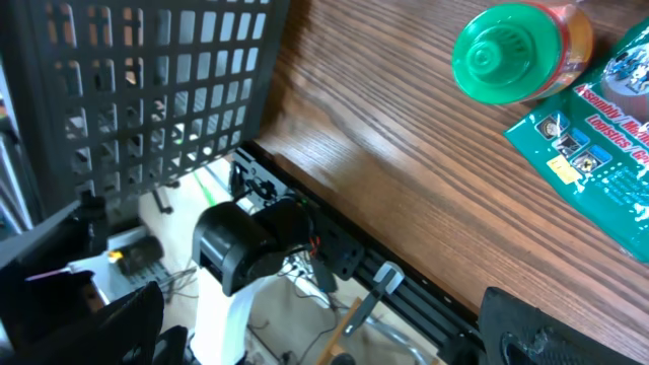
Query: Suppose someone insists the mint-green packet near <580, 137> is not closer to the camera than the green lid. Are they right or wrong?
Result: right
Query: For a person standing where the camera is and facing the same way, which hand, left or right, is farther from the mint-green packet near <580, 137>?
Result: left
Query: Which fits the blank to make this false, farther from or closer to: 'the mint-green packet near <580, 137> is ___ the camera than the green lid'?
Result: closer to
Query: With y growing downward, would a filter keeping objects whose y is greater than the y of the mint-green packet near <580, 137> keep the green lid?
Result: no
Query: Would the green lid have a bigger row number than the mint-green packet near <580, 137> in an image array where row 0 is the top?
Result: no
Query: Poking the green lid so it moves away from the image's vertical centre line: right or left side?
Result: left
